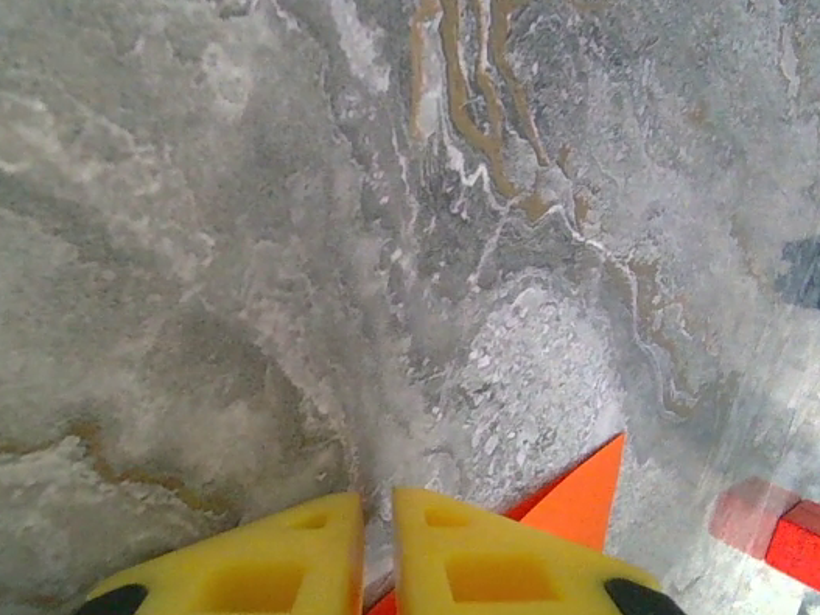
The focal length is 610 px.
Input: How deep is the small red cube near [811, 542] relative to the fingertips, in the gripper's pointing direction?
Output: About 17.5 cm.
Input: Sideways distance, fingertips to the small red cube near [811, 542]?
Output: About 24.5 cm right.
